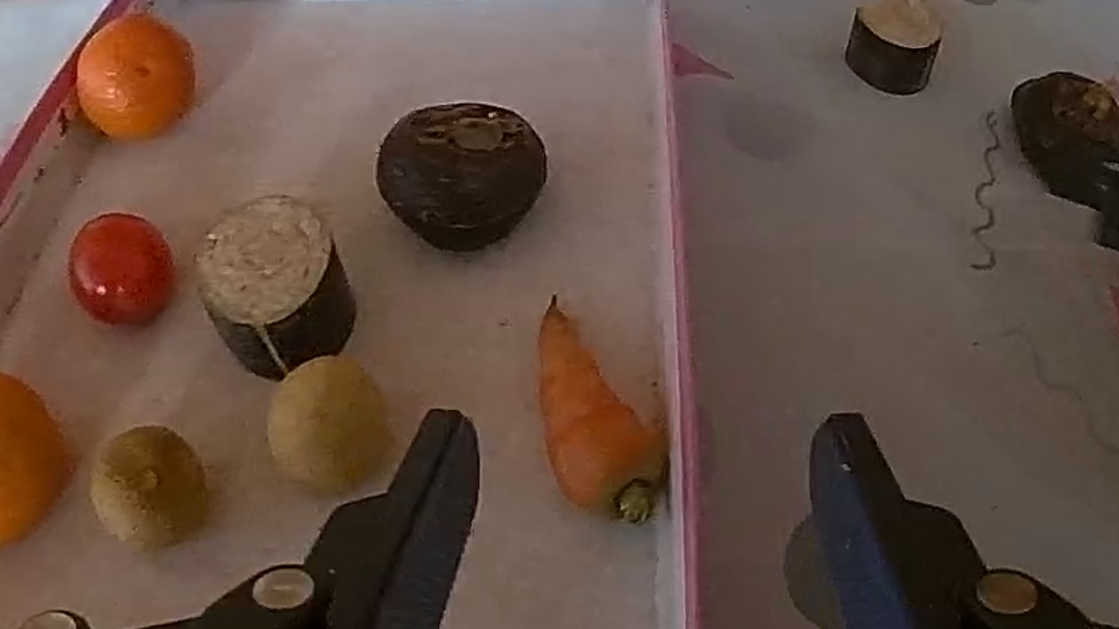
Suppose the dark round fruit at (464,168) and the cut brown cylinder at (270,278) switched positions. On which side of the cut brown cylinder at (270,278) would the dark round fruit at (464,168) then be, left or right?
Left.
Packing a shelf left to right in the order shown in the photo, does the cut brown cylinder at (270,278) go in before or after the dark round fruit at (464,168)?
Before.
